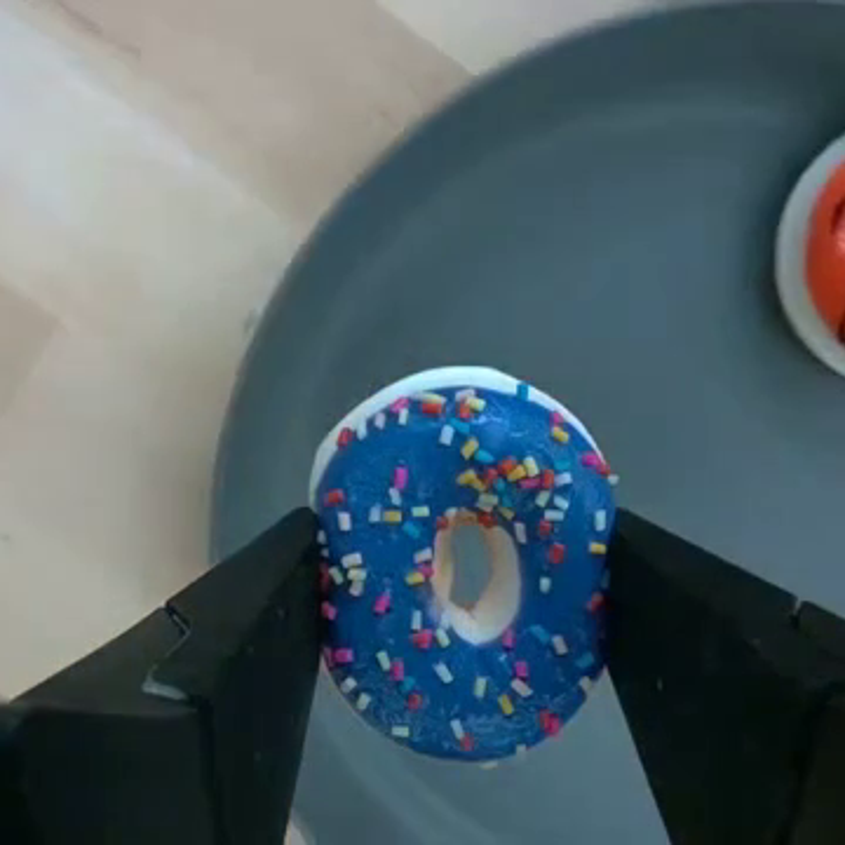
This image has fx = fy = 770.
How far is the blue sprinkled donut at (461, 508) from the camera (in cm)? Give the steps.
Real size ≈ 4.9 cm
Opposite edges: (462, 369), (462, 759)
Apparent size = 759 − 369 = 390 px
Depth = focal length × real size ÷ apparent size = 770 × 4.9 ÷ 390 = 9.7 cm
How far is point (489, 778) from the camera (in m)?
0.164
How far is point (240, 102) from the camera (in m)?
0.150
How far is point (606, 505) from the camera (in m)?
0.096
